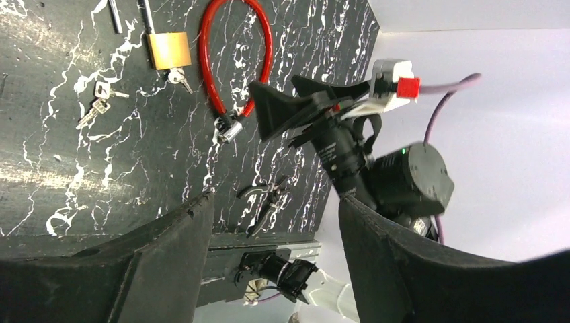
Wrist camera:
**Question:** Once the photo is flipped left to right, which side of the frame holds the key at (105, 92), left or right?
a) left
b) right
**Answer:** b

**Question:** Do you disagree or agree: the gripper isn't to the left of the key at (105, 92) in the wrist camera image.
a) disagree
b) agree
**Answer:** b

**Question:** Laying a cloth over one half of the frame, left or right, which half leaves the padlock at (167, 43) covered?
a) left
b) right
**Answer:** a

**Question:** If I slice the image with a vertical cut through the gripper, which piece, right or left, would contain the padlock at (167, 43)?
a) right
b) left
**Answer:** b

